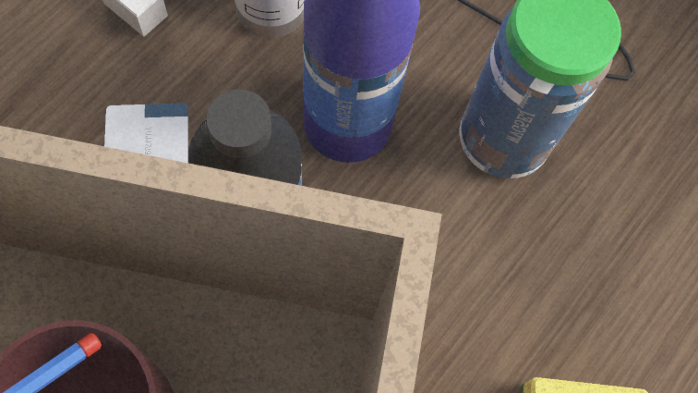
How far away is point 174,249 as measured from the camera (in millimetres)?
439

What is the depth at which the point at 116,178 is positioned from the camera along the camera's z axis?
0.351m

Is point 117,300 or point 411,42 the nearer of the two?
point 411,42

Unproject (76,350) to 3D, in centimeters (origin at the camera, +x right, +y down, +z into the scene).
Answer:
(-12.5, 7.1, 37.8)

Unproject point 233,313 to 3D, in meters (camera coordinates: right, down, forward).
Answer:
(-0.070, 0.071, 0.502)

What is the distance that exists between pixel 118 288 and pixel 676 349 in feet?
1.128

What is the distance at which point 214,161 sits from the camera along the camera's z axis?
40.5 cm

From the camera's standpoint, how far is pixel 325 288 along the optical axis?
0.454 metres

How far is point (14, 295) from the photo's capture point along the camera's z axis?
498 mm

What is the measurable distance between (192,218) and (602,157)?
29.9 cm

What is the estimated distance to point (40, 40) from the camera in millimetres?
563

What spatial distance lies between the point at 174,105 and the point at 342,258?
213 mm

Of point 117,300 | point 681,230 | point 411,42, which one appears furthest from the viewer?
point 681,230

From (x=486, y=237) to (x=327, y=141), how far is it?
0.119 m

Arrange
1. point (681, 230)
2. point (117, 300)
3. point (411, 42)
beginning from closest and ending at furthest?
point (411, 42) → point (117, 300) → point (681, 230)

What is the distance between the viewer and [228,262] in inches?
17.41

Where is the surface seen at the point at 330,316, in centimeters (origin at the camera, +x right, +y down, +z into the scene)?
(-1.1, 7.3, 50.4)

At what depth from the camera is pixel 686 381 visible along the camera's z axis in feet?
1.658

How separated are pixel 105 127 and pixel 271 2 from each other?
5.38 inches

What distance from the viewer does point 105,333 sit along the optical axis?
0.421m

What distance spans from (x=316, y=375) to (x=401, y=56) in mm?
195
